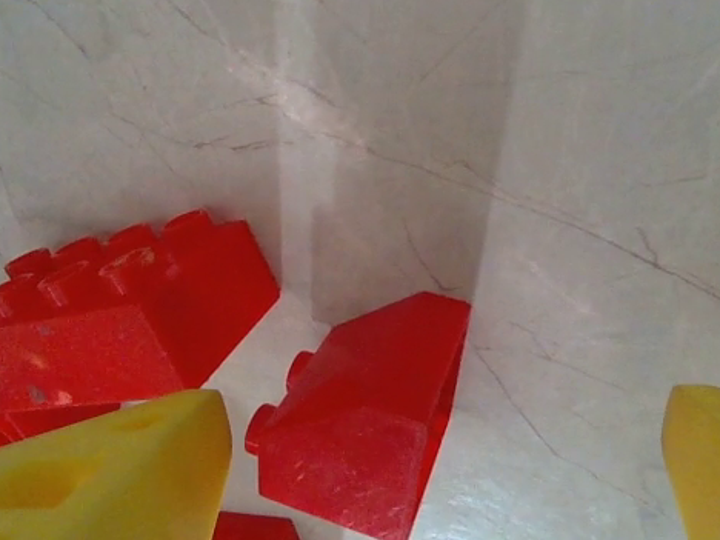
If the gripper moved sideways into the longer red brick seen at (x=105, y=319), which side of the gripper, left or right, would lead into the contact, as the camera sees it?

left

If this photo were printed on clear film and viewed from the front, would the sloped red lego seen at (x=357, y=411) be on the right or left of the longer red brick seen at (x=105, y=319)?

right

